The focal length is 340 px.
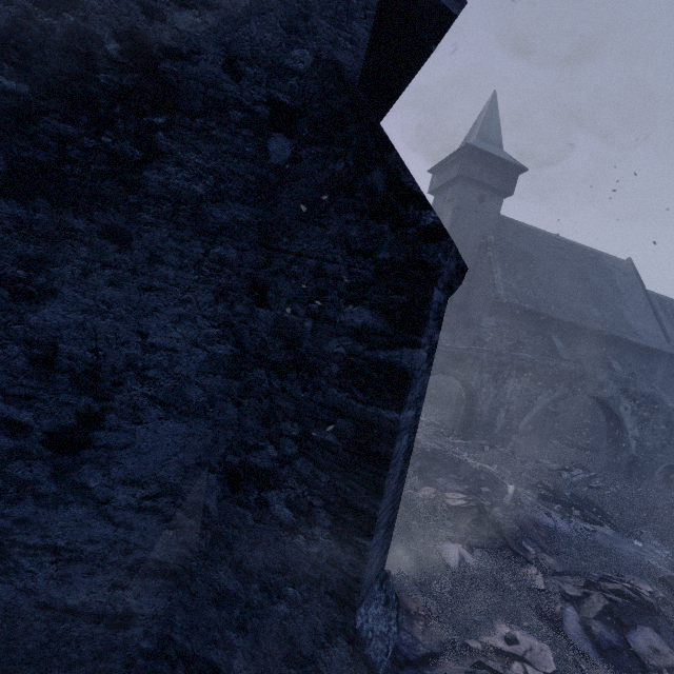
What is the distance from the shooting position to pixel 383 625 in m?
2.47

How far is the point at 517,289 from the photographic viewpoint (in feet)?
62.6

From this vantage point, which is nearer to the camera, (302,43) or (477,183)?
(302,43)

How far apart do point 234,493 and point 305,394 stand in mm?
1069

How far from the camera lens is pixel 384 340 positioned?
7.41 ft

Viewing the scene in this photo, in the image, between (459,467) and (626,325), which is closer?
(459,467)

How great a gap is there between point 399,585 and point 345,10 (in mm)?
7244

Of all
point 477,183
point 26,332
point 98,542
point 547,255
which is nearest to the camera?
point 26,332

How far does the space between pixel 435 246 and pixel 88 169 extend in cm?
252

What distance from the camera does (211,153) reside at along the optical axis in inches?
102

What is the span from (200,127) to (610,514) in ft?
47.6

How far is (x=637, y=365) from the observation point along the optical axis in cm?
2100

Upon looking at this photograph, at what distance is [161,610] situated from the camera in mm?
2967

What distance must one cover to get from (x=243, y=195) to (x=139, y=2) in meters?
1.43

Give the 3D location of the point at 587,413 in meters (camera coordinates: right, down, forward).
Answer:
(15.28, 4.67, 20.59)

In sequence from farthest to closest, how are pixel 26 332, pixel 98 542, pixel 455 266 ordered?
pixel 98 542, pixel 26 332, pixel 455 266

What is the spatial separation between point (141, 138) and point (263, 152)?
0.88 meters

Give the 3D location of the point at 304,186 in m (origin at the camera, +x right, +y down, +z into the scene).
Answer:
(-0.24, -1.14, 2.57)

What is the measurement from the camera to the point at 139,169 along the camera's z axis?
2506 mm

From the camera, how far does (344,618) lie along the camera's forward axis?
2.32 metres

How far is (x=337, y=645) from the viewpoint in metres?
2.32

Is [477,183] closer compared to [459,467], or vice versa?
[459,467]

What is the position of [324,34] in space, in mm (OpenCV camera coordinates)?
(-95, -2367, 2635)
